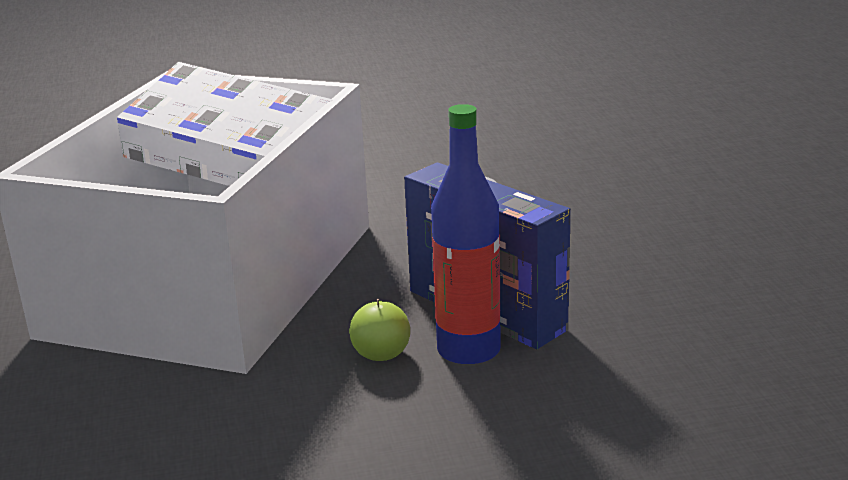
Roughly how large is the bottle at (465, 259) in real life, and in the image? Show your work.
Actual span ~ 30.6 cm
Edge pixels: (462, 104), (468, 363)
Span in pixels = sqrt((468 - 462)**2 + (363 - 104)**2) = 259 px
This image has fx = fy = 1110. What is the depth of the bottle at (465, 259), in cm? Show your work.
Depth = focal length * actual span / span in pixels = 1110 * 30.6 / 259 = 131.1 cm
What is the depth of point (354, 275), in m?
1.501
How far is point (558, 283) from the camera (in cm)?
130.7
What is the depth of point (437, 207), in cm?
122.9
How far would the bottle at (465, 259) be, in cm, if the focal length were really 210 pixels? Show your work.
Depth = focal length * actual span / span in pixels = 210 * 30.6 / 259 = 24.8 cm
